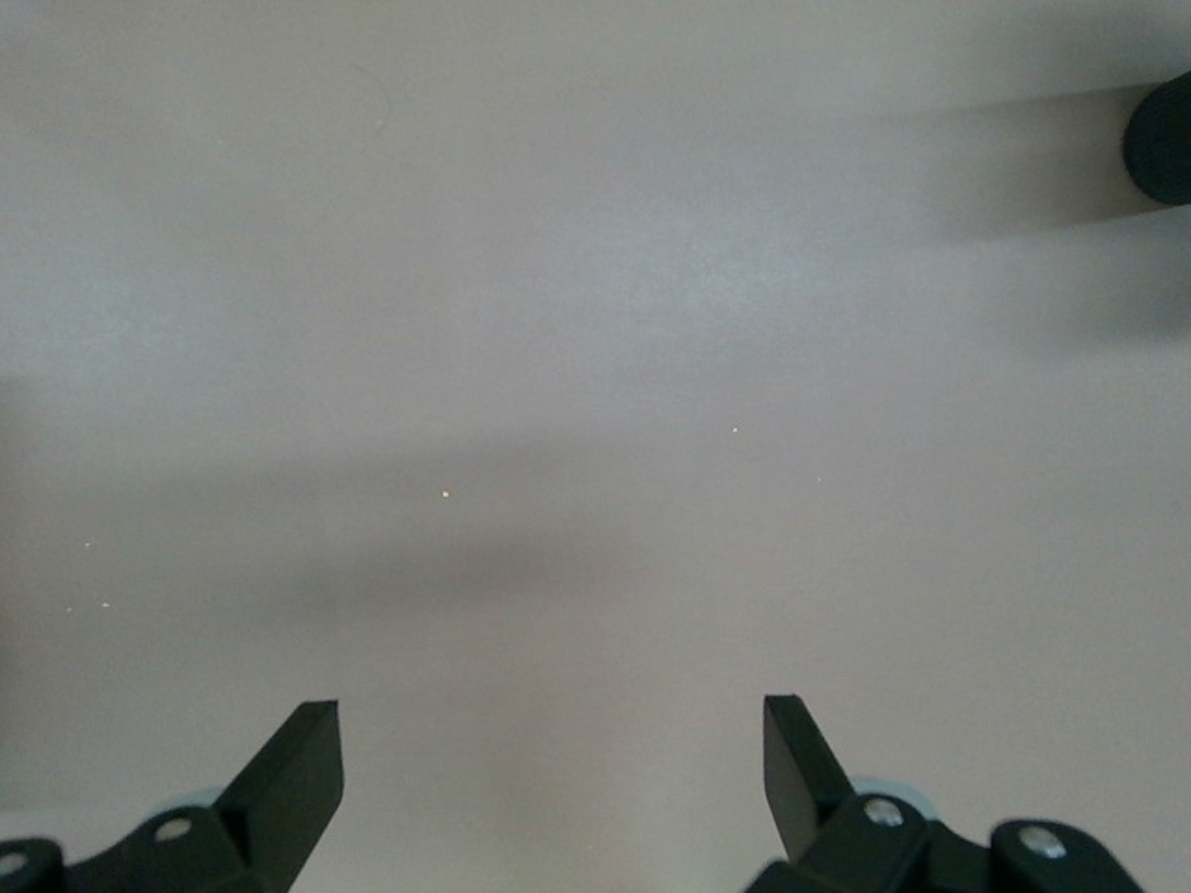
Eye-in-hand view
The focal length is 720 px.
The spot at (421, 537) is 0.00 m above the work surface.
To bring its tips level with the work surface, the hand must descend 0.43 m.
